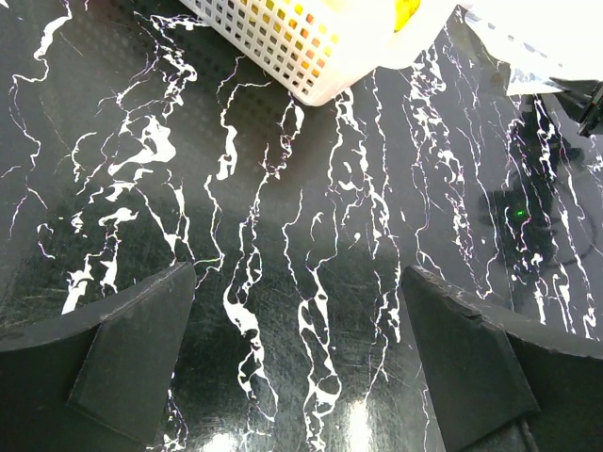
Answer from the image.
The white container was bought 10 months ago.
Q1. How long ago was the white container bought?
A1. The white container was bought 10 months ago.

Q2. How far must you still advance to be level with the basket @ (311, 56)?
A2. about 8.1 in

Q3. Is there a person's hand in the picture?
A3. No, none is visible.

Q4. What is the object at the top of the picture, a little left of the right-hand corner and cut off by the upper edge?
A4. It is a white plastic basket with holes in its side.

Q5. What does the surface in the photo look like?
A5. Glossy black with white marble-like veins

